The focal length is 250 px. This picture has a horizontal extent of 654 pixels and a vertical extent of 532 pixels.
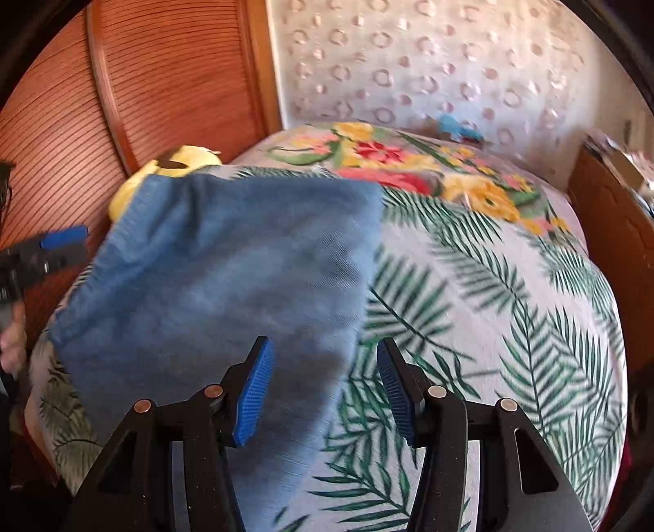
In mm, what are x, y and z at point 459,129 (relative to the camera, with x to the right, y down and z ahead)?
(905, -1037, 1348)

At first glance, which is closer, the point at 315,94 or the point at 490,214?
the point at 490,214

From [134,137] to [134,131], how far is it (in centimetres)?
2.0

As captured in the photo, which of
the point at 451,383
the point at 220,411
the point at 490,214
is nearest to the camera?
the point at 220,411

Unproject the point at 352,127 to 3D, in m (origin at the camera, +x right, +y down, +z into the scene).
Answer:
(0.132, -0.788, 1.137)

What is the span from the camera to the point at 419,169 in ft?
2.95

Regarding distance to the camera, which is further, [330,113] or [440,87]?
[330,113]

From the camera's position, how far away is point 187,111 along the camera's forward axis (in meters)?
0.68

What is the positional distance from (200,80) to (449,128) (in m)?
1.52

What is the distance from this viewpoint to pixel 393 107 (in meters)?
1.51

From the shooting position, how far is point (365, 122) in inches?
66.97

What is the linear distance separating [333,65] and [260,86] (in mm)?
901

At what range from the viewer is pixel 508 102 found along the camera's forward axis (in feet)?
3.45

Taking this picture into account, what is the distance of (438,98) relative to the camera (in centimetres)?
131.2

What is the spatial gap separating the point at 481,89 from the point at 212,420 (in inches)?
78.39

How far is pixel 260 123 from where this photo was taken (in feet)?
3.50

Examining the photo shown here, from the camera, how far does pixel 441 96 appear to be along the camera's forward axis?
129.2cm
